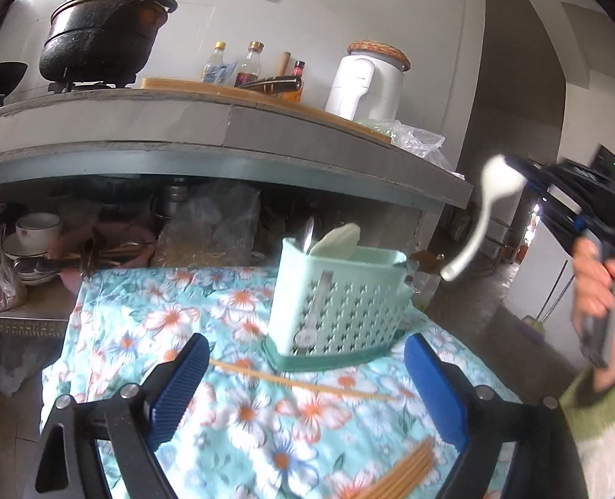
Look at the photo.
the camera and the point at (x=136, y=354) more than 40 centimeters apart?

No

